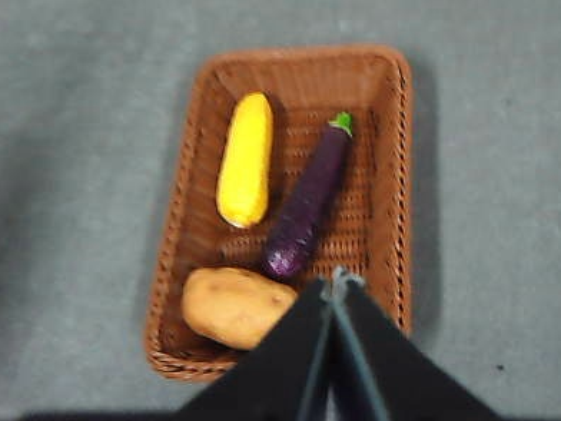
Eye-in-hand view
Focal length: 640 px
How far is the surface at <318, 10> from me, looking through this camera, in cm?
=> 66.2
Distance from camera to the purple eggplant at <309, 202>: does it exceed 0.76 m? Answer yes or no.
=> no
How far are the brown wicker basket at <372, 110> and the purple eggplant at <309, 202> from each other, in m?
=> 0.125
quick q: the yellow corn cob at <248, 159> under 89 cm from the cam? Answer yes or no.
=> yes
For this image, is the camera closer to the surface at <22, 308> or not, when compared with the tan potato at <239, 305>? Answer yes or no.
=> no
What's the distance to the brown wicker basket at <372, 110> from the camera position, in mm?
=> 588
